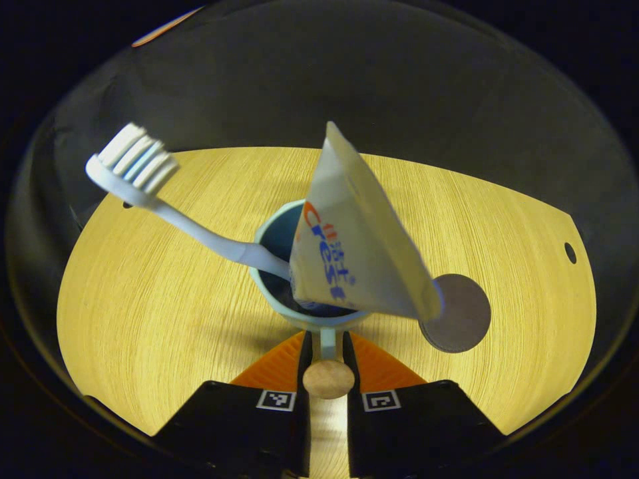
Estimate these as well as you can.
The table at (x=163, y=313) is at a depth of 22.4 centimeters.
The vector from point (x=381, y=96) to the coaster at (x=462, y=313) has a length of 38.4 centimeters.
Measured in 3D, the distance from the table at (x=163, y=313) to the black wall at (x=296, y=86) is 43.2 centimeters.
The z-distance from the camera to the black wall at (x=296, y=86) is 25.0 centimeters.
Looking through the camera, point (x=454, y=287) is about 24.5 centimeters away.
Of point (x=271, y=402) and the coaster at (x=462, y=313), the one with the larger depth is the coaster at (x=462, y=313).
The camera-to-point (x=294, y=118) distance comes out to 31.7 centimeters.
